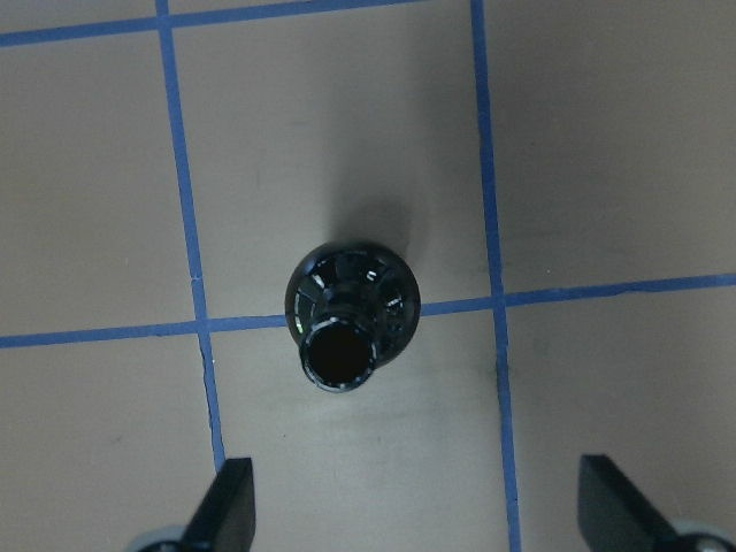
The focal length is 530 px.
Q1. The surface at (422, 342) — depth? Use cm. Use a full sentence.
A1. Measured from the camera, the surface at (422, 342) is 43.5 cm away.

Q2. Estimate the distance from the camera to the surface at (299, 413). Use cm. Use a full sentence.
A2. The camera is separated from the surface at (299, 413) by 44.4 cm.

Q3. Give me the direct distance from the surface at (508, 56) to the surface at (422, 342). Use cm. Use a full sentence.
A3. From the surface at (508, 56) to the surface at (422, 342) it is 23.2 cm.

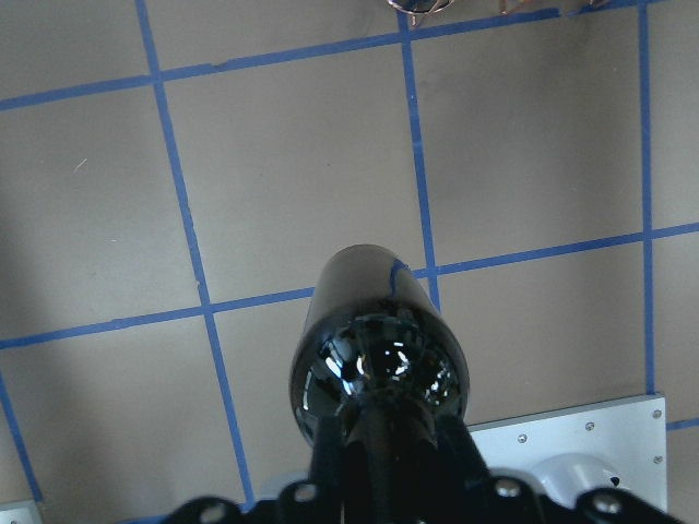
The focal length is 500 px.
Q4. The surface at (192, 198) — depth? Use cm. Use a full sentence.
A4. Measured from the camera, the surface at (192, 198) is 51.5 cm away.

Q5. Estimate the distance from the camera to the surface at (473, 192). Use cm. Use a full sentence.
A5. The camera is separated from the surface at (473, 192) by 52.7 cm.

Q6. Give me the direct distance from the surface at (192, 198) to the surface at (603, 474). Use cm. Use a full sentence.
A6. From the surface at (192, 198) to the surface at (603, 474) it is 55.7 cm.

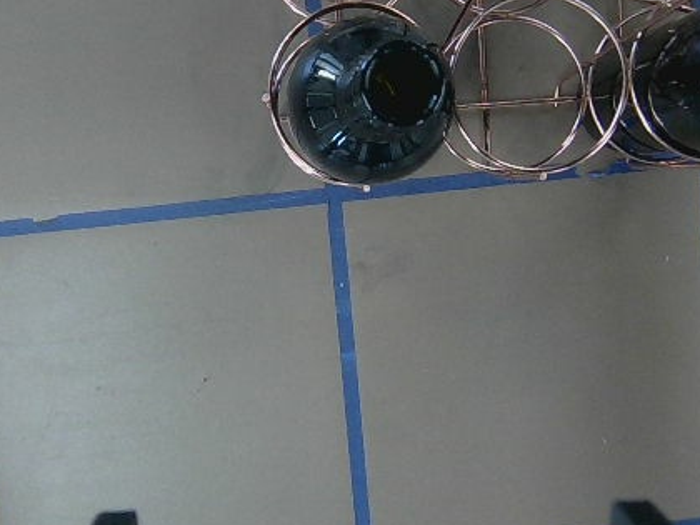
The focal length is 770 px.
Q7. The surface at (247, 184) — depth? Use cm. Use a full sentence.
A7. Measured from the camera, the surface at (247, 184) is 47.9 cm away.

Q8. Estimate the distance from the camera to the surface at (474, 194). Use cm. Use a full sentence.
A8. The camera is separated from the surface at (474, 194) by 48.7 cm.

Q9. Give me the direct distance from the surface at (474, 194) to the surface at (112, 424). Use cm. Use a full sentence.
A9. From the surface at (474, 194) to the surface at (112, 424) it is 27.3 cm.

